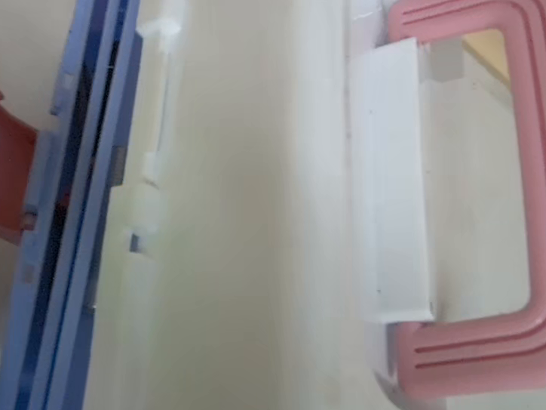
The spot at pixel (x=191, y=40) lies at roughly 13.0 cm from the camera.
The spot at pixel (x=91, y=23) and the spot at pixel (x=403, y=184) differ in depth, and the closer of them is the spot at pixel (x=403, y=184).
From the viewpoint of this photo, the spot at pixel (x=380, y=16) is 18.0 cm away.
Relative to the camera, the spot at pixel (x=134, y=170) sits at a depth of 11.8 cm.
The spot at pixel (x=452, y=340) has a depth from the camera of 14.3 cm.
In camera coordinates, the spot at pixel (x=416, y=200) has a depth of 15.3 cm.
From the spot at pixel (x=403, y=184) to the spot at pixel (x=452, y=340) it is 4.1 cm.
